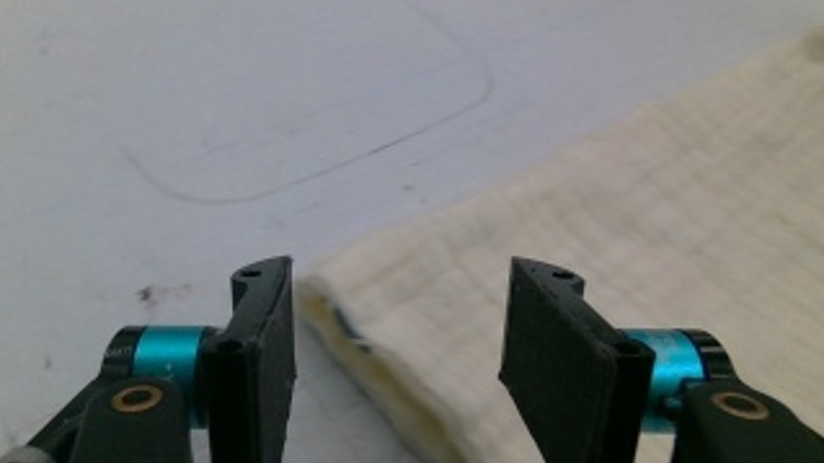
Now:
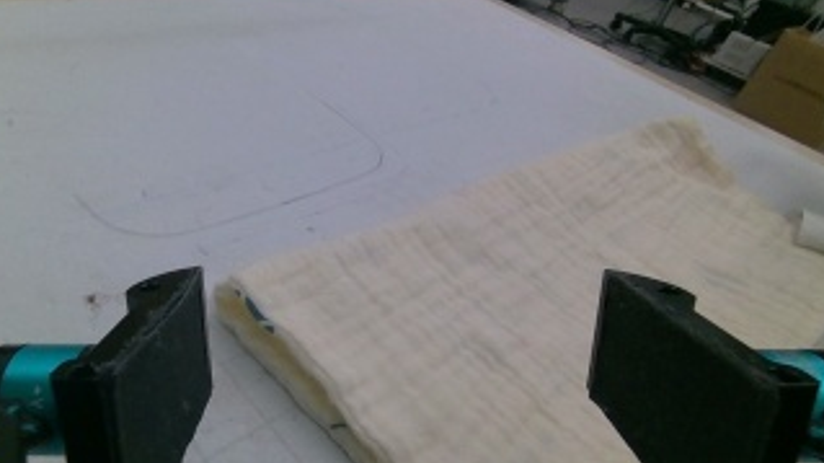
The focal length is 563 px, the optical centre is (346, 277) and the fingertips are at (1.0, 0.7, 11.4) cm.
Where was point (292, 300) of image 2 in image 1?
[390, 307]
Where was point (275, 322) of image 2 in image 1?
[371, 340]
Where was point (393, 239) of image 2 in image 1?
[518, 212]
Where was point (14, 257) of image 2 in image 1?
[54, 237]
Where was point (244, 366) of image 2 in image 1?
[334, 385]
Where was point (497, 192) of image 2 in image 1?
[646, 135]
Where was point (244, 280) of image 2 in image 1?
[331, 283]
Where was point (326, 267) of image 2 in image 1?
[432, 257]
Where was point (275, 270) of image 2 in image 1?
[368, 263]
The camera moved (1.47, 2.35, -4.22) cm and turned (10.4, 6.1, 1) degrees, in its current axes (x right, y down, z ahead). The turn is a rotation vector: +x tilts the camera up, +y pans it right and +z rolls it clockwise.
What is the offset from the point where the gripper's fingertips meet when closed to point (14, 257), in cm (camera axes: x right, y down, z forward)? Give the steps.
Same point in image 1: (54, 237)
Lens distortion: small
Corrected for the turn = (54, 237) rotated by (-10.4, -6.1, -1) degrees = (-28, 346)
Disparity in y = 346 - 257 = 89 px
Pixels from centre = 346 - 277 = 69 px
Depth = (focal length * move down - pixels from centre * move ahead) / disparity = (563 * 2.35 - 69 * (-4.22)) / 89 = (1323.05 - (-291.18)) / 89 = 1614.23 / 89 = 18.1 cm
Right of the camera = (x - centre x) * depth / focal length = (14 - 346) * 18.1 / 563 = -10.7 cm
Down from the camera = (y - centre y) * depth / focal length = (257 - 277) * 18.1 / 563 = -0.6 cm
From the fingertips = (right, down, depth) - fingertips = (-10.7, -0.6, 18.1) - (1.0, 0.7, 11.4) = (-11.7, -1.3, 6.7) cm
Between the fingers? no
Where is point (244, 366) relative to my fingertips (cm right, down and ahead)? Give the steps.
Same point in image 1: (334, 385)
Lens distortion: small
Corrected for the turn = (334, 385) rotated by (-10.4, -6.1, -1) degrees = (274, 498)
Disparity in y = 498 - 366 = 132 px
Pixels from centre = 498 - 277 = 221 px
Depth = (focal length * move down - pixels from centre * move ahead) / disparity = (563 * 2.35 - 221 * (-4.22)) / 132 = (1323.05 - (-932.62)) / 132 = 2255.67 / 132 = 17.1 cm
Right of the camera = (x - centre x) * depth / focal length = (244 - 346) * 17.1 / 563 = -3.1 cm
Down from the camera = (y - centre y) * depth / focal length = (366 - 277) * 17.1 / 563 = 2.7 cm
From the fingertips = (right, down, depth) - fingertips = (-3.1, 2.7, 17.1) - (1.0, 0.7, 11.4) = (-4.1, 2.0, 5.7) cm
Between the fingers? no
